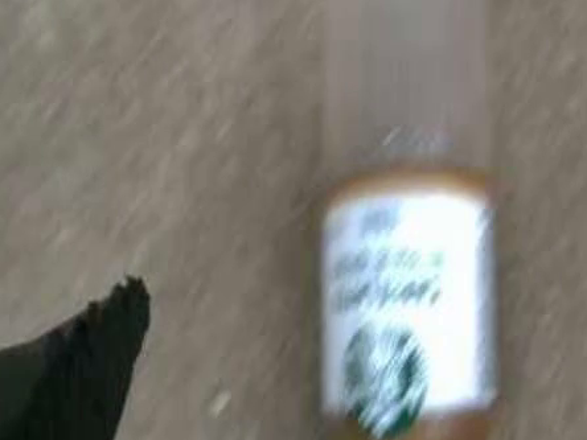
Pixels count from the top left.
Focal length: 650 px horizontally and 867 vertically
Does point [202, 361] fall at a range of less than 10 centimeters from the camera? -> Nope
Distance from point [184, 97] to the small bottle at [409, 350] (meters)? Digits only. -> 0.109
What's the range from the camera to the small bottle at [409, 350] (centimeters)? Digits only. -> 17.1
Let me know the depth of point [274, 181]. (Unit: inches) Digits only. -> 9.0
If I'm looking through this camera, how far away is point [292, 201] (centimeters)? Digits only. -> 22.8
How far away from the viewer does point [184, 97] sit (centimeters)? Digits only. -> 23.3
